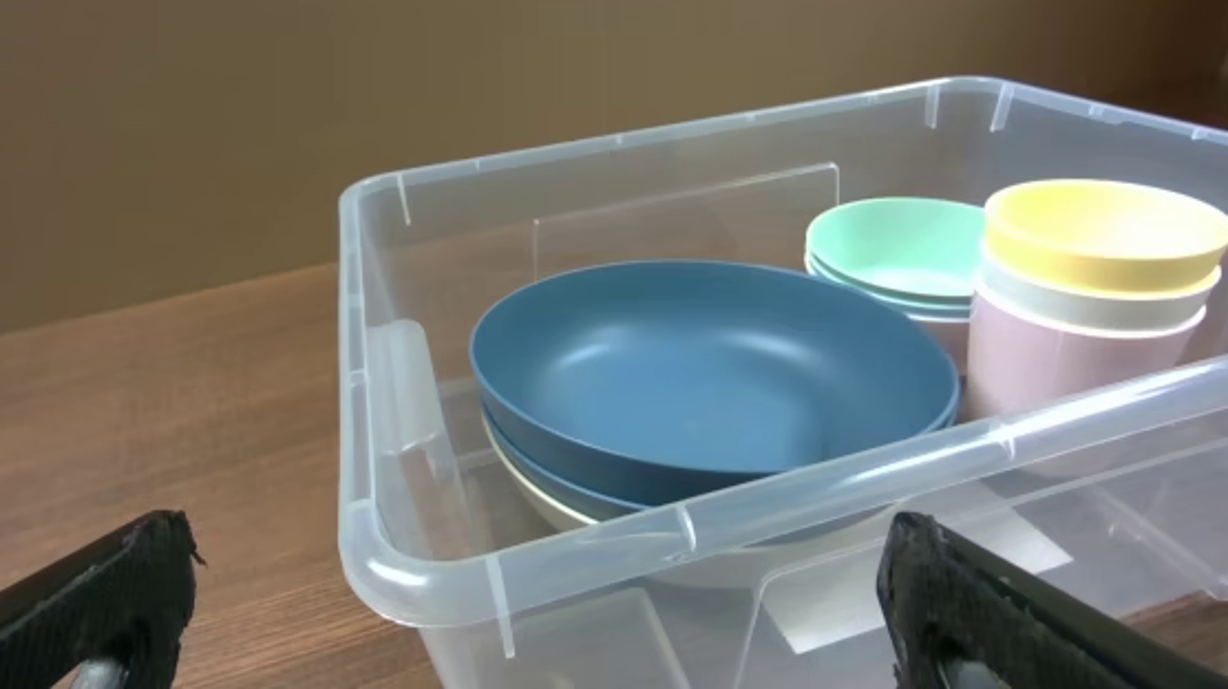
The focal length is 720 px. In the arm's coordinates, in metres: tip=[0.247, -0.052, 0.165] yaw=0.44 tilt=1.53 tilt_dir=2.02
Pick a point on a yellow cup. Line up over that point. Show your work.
Yellow cup: at (1109, 228)
Going straight down, the gripper lands: below the picture
Gap right in the picture: about 0.216 m
Gap up in the picture: about 0.186 m
Picture right, in the arm's axes = (cos(yaw), sin(yaw)) = (cos(0.44), sin(0.44)) = (0.905, 0.426)
Picture up, in the arm's axes = (-sin(yaw), cos(yaw)) = (-0.426, 0.905)
Move = gap right * picture right + gap up * picture up = 0.216 * (0.905, 0.426) + 0.186 * (-0.426, 0.905) = (0.116, 0.260) m
New position = tip + move = (0.247, -0.052) + (0.116, 0.260) = (0.363, 0.208) m
Distance to move = sqrt(0.116^2 + 0.260^2) = 0.285 m
Lined up to begin with (within 0.02 m)? 0.285 >= 0.02, so no
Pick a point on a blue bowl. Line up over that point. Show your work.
Blue bowl: at (718, 372)
Going straight down, the gripper lands: below the picture
Gap right in the picture: about 0.079 m
Gap up in the picture: about 0.243 m
Picture right, in the arm's axes = (cos(yaw), sin(yaw)) = (cos(0.44), sin(0.44)) = (0.905, 0.426)
Picture up, in the arm's axes = (-sin(yaw), cos(yaw)) = (-0.426, 0.905)
Move = gap right * picture right + gap up * picture up = 0.079 * (0.905, 0.426) + 0.243 * (-0.426, 0.905) = (-0.032, 0.254) m
New position = tip + move = (0.247, -0.052) + (-0.032, 0.254) = (0.215, 0.202) m
Distance to move = sqrt((-0.032)^2 + 0.254^2) = 0.256 m
Lined up to begin with (within 0.02 m)? 0.256 >= 0.02, so no
